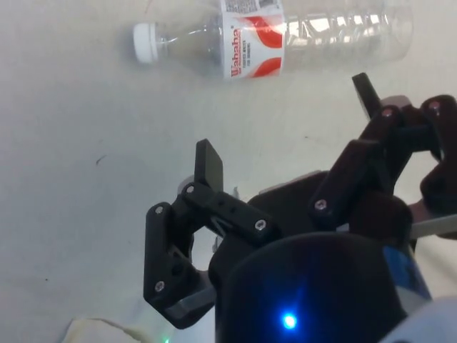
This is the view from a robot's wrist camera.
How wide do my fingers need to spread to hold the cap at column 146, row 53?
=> 1.7 cm
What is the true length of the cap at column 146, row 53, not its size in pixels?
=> 3.1 cm
